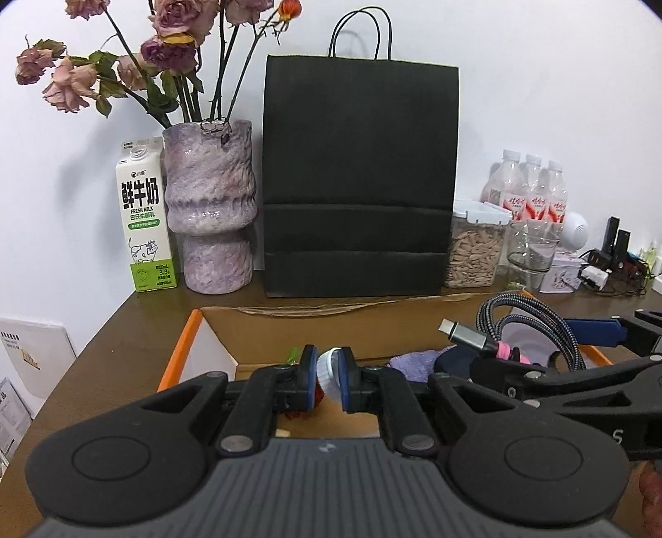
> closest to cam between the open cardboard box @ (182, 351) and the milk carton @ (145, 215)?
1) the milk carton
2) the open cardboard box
2
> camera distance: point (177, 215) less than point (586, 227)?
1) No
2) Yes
2
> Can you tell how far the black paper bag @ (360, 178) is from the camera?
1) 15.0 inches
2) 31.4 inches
1
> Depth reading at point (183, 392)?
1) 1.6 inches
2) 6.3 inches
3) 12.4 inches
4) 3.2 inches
4
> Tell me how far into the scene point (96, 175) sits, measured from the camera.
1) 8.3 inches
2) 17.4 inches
2
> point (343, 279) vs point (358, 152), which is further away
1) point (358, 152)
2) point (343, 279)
2
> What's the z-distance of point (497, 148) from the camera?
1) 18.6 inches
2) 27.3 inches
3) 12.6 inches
1
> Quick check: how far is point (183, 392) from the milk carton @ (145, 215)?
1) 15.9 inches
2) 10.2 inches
1
